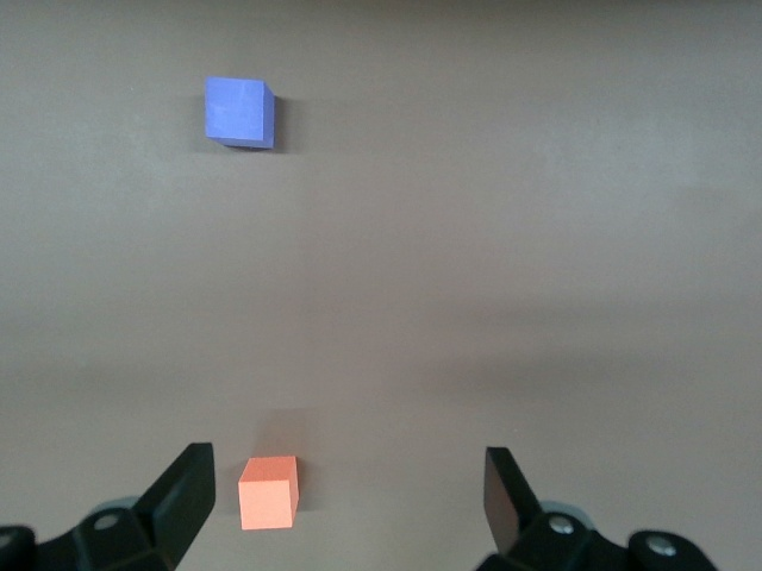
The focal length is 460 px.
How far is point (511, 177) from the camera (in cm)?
56.0
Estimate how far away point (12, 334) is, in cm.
55.3
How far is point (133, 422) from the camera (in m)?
0.581
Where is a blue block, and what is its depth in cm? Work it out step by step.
Location: (239, 104)
Edge pixels: (206, 113), (274, 113)
Size in pixels = 274 − 206 = 68 px
Real size ≈ 7.0 cm
Depth = focal length × real size ÷ size in pixels = 460 × 7.0 ÷ 68 = 47.4 cm
